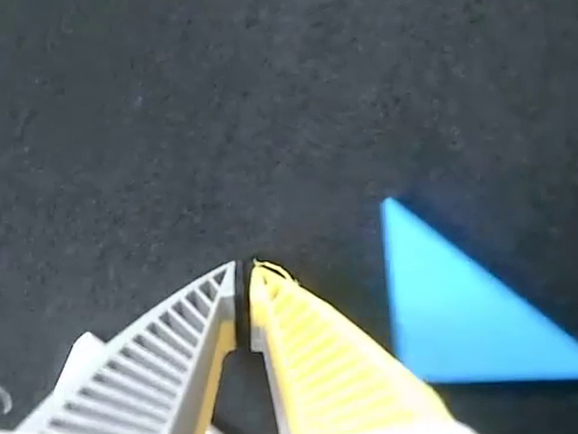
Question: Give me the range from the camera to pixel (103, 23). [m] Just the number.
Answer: 0.159

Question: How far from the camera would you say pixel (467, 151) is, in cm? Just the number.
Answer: 13.6

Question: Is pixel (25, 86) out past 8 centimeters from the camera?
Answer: yes

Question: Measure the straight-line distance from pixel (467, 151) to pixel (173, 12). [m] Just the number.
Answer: 0.091

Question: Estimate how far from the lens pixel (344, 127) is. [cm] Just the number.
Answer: 14.3

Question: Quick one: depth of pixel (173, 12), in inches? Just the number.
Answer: 6.0

